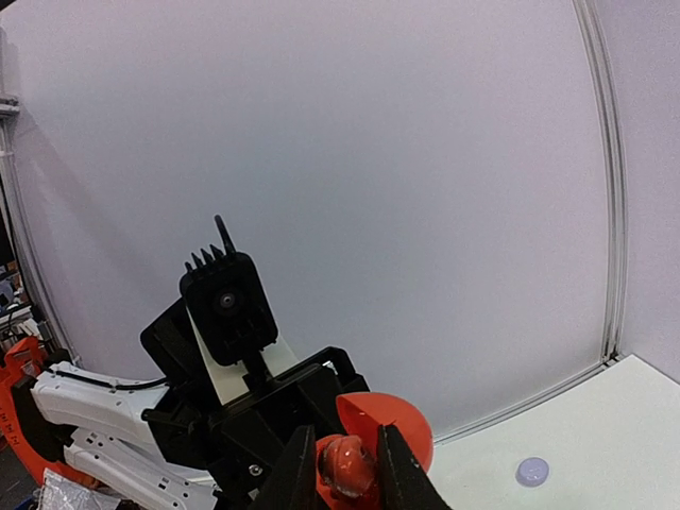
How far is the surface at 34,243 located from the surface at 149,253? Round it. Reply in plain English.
Best guess: 22 centimeters.
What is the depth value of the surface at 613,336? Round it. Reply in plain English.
61 centimeters from the camera.
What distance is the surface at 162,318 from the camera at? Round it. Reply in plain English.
About 23 centimeters from the camera.
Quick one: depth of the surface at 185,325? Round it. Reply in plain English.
23 centimeters from the camera.
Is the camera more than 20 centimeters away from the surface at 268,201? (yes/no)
Yes.
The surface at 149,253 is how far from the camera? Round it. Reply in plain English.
The surface at 149,253 sits about 47 centimeters away.
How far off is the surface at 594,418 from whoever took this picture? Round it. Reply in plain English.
47 centimeters.
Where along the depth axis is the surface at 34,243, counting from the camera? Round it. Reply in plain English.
I'd say 44 centimeters.
